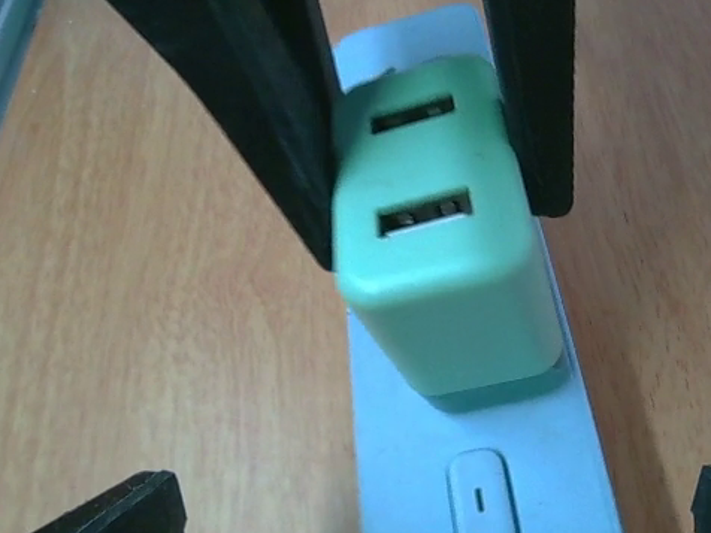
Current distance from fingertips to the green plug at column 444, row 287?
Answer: 43 mm
